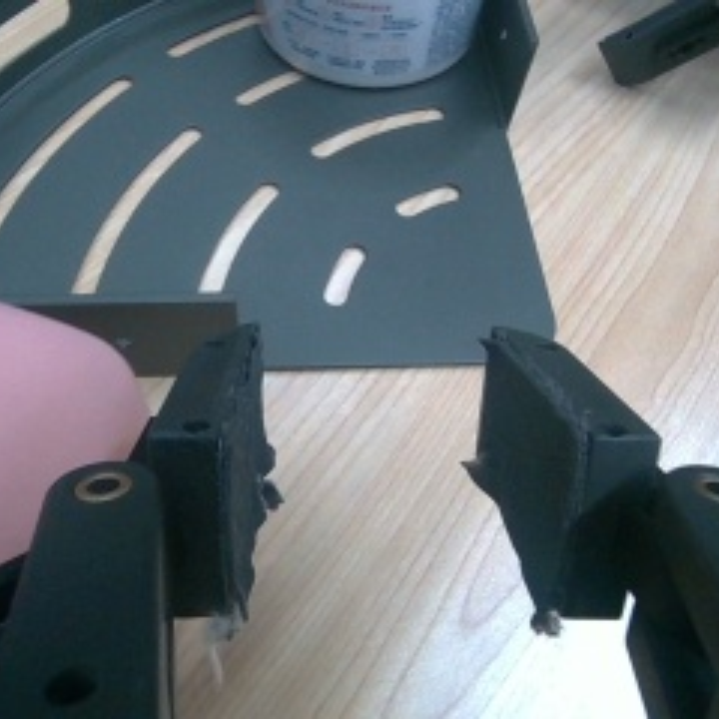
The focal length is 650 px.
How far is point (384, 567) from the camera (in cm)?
17.1
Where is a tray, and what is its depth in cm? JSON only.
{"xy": [399, 286], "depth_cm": 21.4}
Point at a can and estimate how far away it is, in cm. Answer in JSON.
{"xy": [369, 40], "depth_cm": 23.7}
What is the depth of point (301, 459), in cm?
18.6
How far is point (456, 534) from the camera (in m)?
0.177
